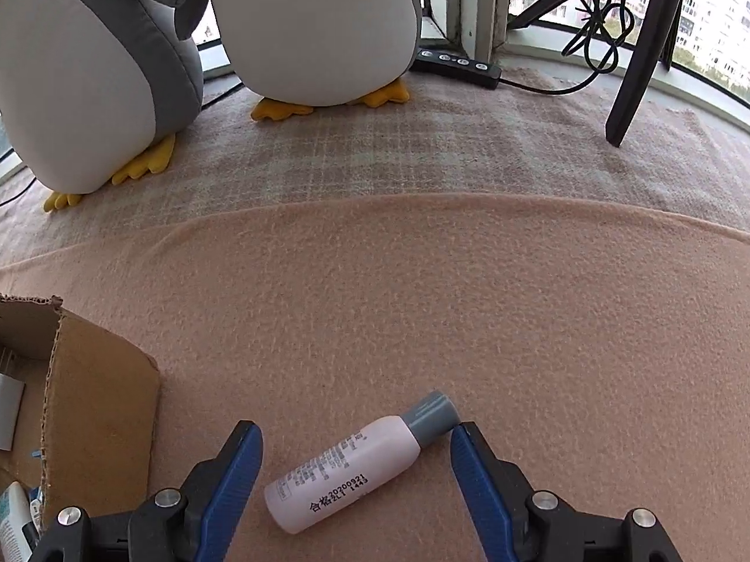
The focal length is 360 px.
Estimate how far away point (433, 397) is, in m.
0.123
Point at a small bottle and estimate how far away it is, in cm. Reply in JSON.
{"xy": [387, 445], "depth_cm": 11.2}
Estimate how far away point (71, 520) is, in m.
0.058
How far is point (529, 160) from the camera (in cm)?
16.9
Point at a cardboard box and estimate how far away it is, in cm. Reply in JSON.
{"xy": [91, 385], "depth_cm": 10.0}
